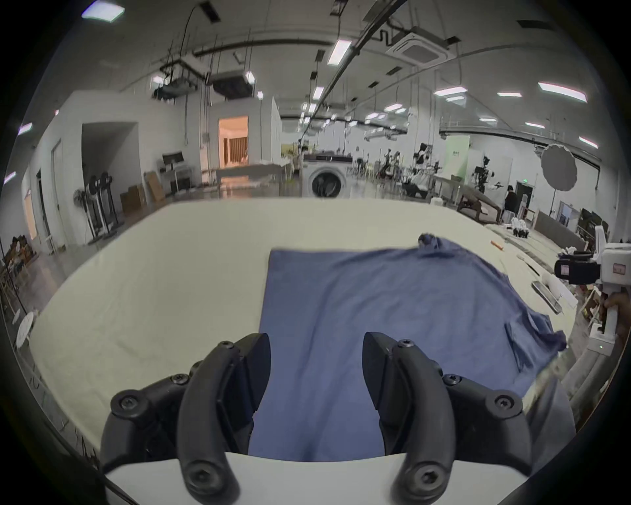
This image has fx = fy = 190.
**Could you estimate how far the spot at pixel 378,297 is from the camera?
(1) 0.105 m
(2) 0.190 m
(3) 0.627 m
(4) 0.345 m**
(4) 0.345 m

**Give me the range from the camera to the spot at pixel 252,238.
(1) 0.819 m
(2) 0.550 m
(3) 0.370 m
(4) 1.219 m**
(2) 0.550 m

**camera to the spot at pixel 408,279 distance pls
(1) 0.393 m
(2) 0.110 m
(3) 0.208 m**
(1) 0.393 m

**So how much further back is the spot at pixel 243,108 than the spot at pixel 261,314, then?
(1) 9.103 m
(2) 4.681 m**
(2) 4.681 m

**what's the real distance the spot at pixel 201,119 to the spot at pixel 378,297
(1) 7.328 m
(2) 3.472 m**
(1) 7.328 m

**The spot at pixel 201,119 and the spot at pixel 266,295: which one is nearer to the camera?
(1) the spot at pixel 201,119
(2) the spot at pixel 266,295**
(2) the spot at pixel 266,295

